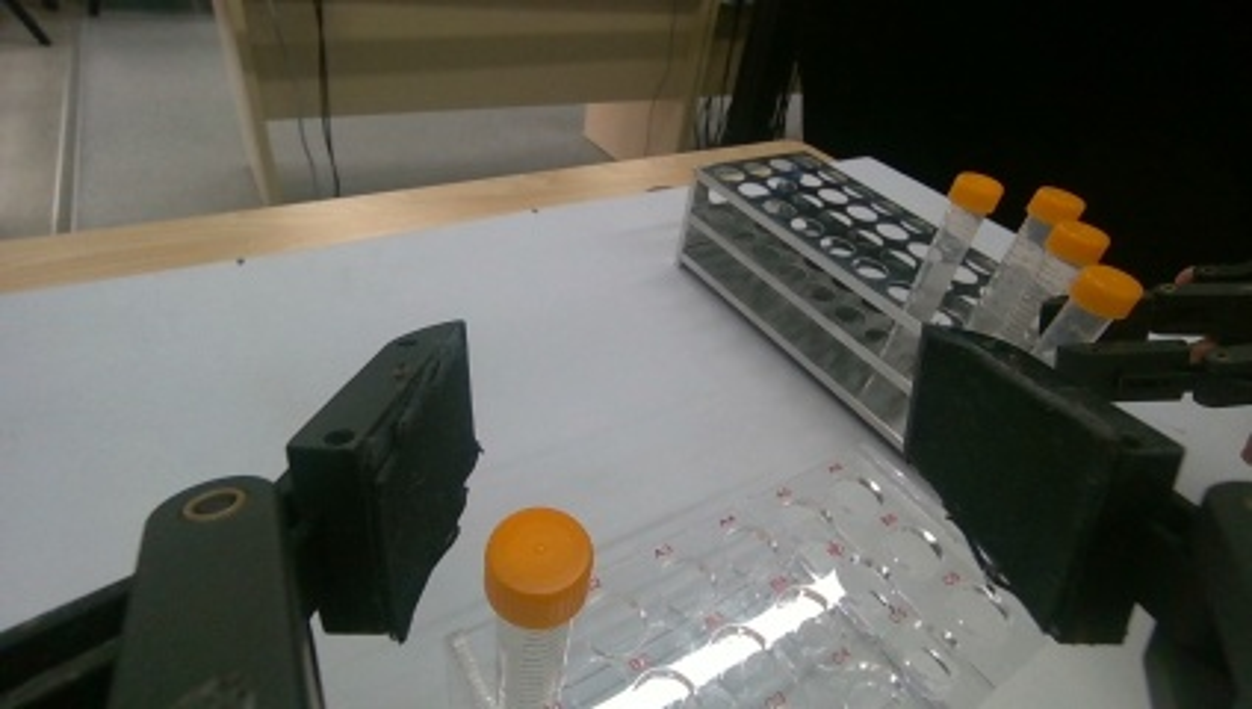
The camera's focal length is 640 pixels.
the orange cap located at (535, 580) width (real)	19 mm
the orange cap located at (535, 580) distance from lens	117 mm
